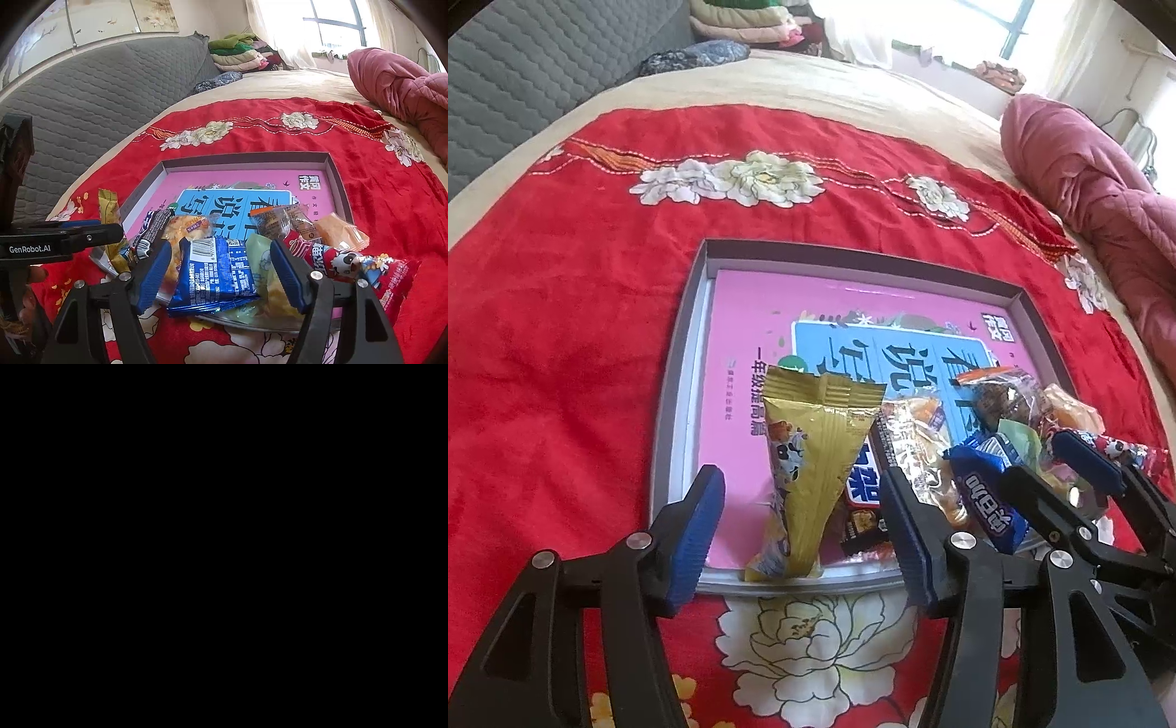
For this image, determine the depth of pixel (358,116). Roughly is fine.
around 28cm

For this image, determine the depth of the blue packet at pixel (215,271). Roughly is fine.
around 12cm

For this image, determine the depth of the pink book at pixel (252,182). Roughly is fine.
around 25cm

